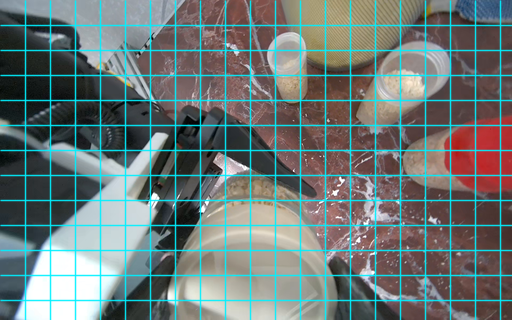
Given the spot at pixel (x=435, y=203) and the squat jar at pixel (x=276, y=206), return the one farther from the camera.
spot at pixel (x=435, y=203)
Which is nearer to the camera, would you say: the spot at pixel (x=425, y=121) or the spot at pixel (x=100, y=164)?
spot at pixel (x=100, y=164)
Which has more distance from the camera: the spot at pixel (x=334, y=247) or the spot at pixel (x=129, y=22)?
spot at pixel (x=129, y=22)
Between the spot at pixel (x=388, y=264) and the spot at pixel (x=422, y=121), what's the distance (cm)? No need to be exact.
23
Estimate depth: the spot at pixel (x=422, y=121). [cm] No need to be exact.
30
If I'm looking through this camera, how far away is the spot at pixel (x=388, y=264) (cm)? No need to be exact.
30
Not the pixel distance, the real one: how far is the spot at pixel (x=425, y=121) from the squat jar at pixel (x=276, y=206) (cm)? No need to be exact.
35
